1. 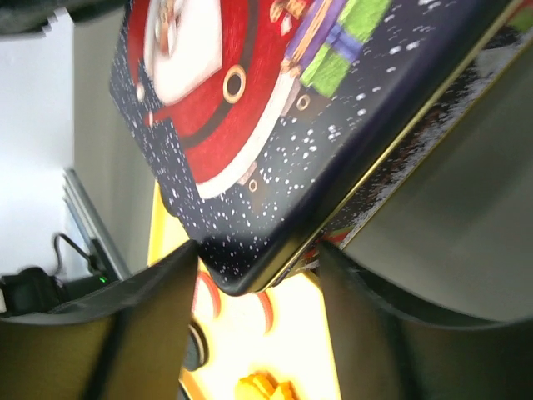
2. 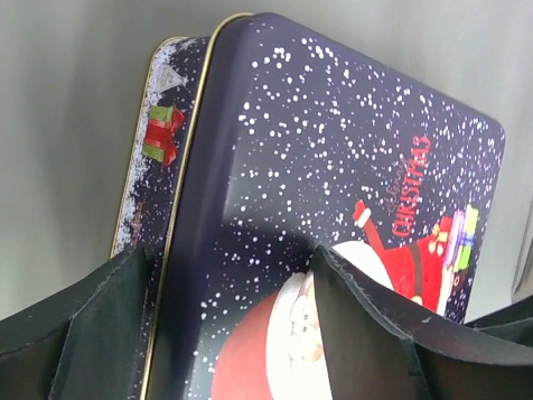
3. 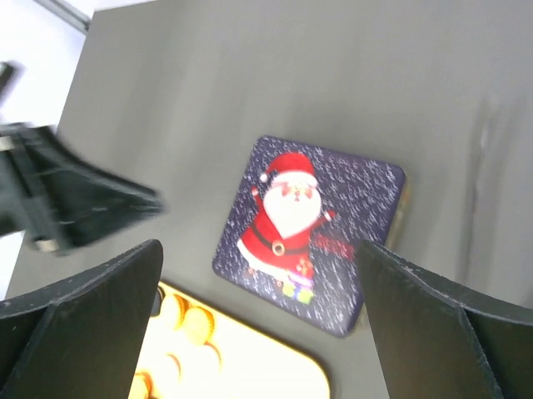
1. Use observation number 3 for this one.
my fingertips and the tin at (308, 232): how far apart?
It measures 18.1 cm.
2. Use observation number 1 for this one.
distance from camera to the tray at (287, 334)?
21.7 cm.
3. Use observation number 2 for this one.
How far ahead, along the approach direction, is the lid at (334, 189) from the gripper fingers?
1.5 cm.
